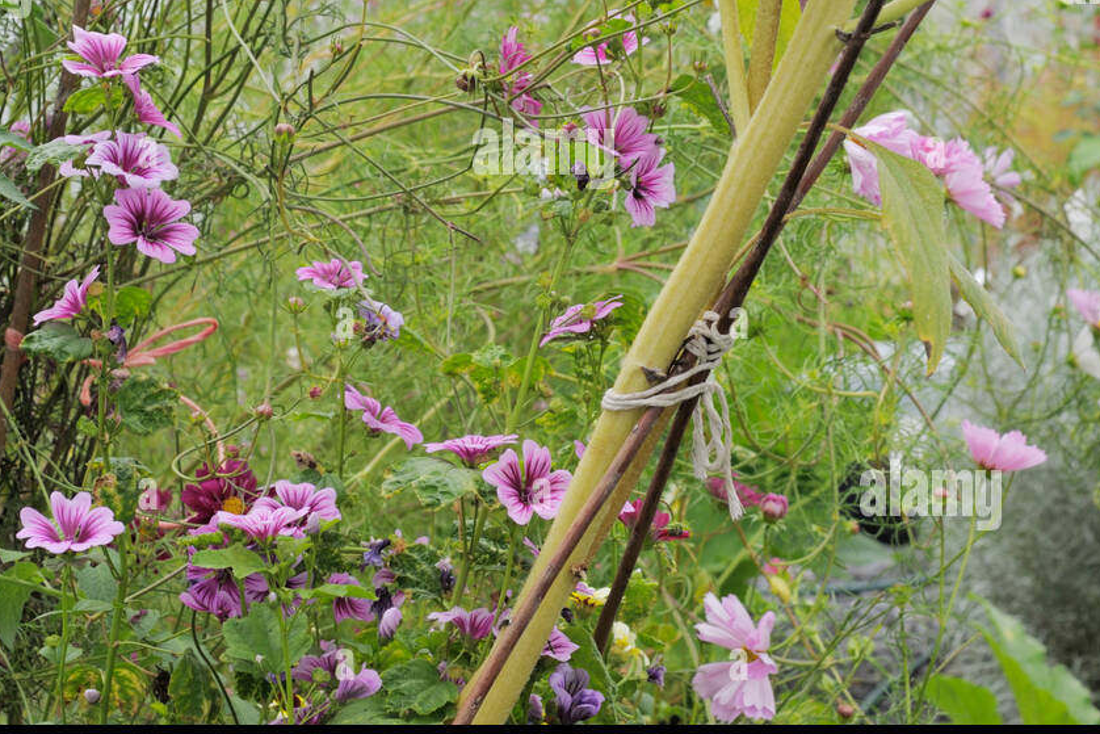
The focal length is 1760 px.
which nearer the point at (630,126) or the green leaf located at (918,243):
green leaf located at (918,243)
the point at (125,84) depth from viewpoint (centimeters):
107.2
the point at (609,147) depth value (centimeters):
110.1
